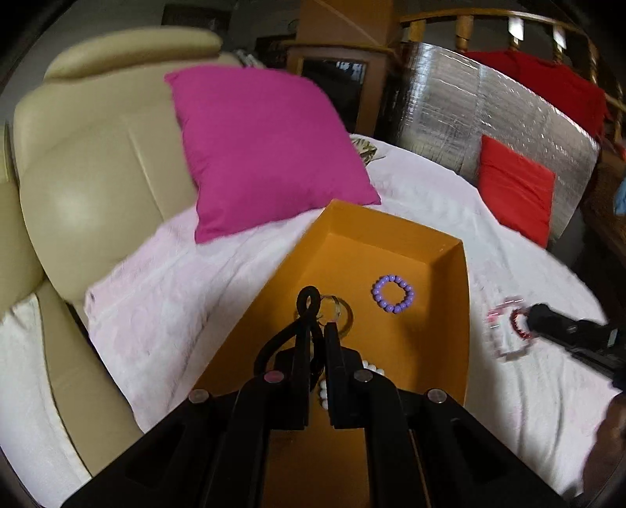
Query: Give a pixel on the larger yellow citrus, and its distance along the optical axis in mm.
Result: This photo doesn't show any larger yellow citrus.
Query: how far apart the orange box @ (450, 258) and the surface at (237, 269)
Use a full sentence.
Result: distance from the orange box @ (450, 258) to the surface at (237, 269) is roughly 294 mm
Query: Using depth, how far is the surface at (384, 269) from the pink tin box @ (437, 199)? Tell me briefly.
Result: There isn't a pink tin box in this view.
Query: How far is the silver foil panel @ (470, 98) from where the picture was taken? Use a full sentence.
Result: In this image, the depth of the silver foil panel @ (470, 98) is roughly 657 mm.
Query: Can you tell how far the surface at (408, 205) is from the camera? Use a full sentence.
Result: The distance between the lens and the surface at (408, 205) is 558 mm.
